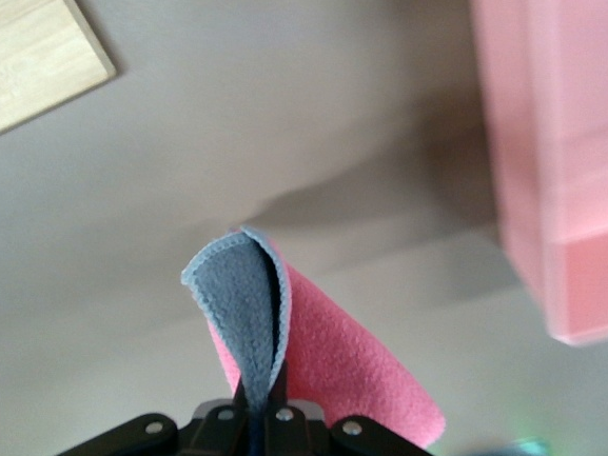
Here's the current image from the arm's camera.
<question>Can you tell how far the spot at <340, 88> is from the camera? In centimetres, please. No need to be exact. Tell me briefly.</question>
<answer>Maybe 31 centimetres.</answer>
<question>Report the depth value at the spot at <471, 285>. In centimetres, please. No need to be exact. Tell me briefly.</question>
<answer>Roughly 41 centimetres from the viewpoint.</answer>
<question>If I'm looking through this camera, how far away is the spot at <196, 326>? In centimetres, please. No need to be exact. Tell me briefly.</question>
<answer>42 centimetres or so.</answer>
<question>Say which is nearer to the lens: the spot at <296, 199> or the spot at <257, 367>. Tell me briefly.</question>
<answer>Pretty sure it's the spot at <257, 367>.</answer>
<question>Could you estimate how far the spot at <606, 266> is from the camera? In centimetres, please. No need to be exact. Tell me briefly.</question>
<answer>35 centimetres or so.</answer>
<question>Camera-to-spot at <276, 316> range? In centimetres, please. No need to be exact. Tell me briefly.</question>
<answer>Looks like 14 centimetres.</answer>
